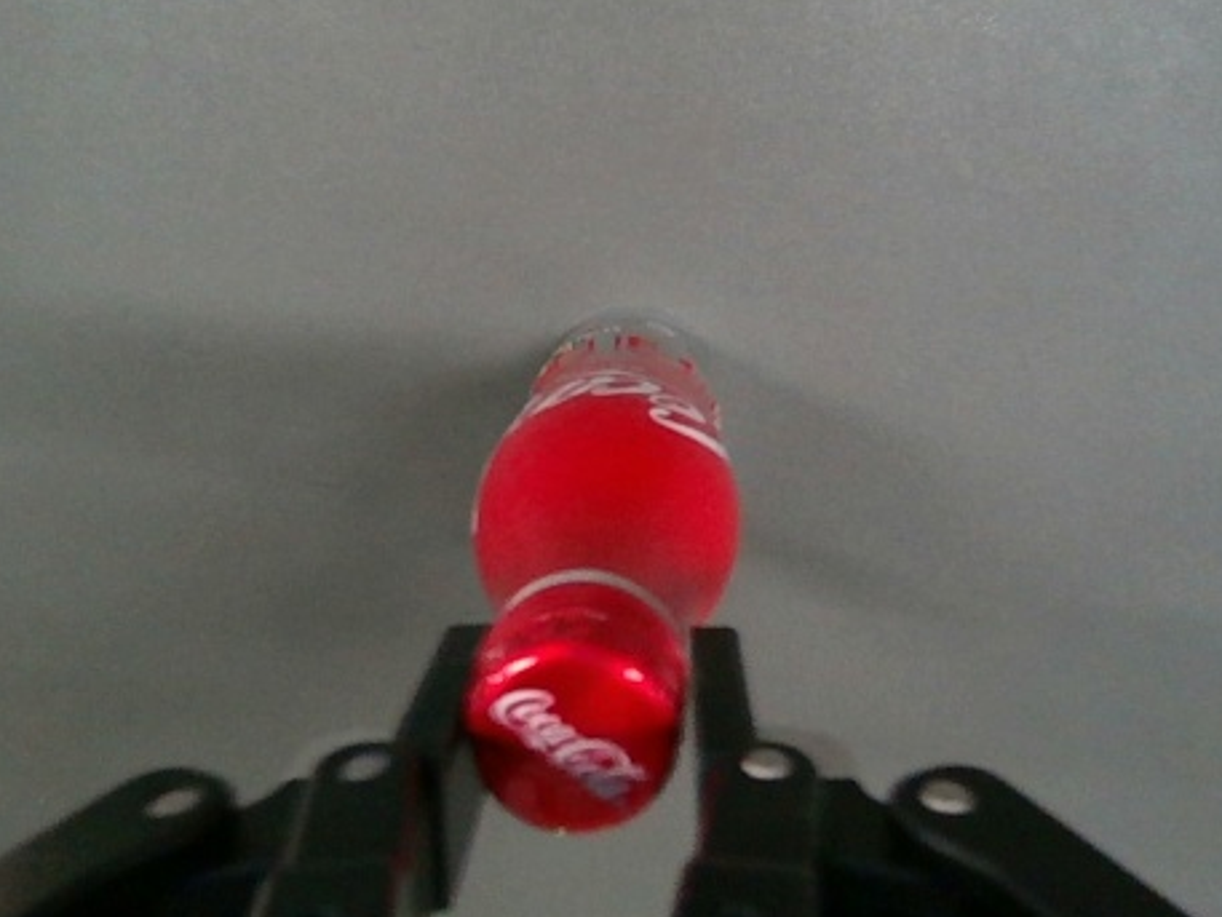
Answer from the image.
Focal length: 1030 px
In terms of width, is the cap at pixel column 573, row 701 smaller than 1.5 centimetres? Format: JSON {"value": false}
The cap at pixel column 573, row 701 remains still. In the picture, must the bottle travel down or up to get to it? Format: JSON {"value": "down"}
